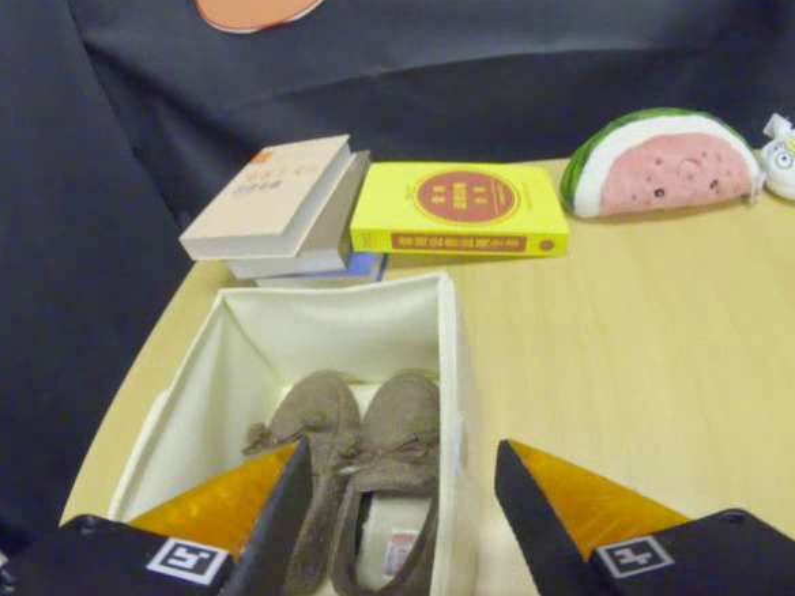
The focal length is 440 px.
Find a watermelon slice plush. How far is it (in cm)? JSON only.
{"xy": [663, 163], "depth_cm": 50.6}
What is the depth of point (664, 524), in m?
0.074
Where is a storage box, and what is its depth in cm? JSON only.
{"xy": [180, 410], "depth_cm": 25.3}
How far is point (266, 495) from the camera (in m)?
0.104
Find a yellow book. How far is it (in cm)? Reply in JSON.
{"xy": [460, 208], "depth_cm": 55.2}
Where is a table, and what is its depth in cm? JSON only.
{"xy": [730, 358], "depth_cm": 34.4}
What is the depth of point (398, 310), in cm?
31.7
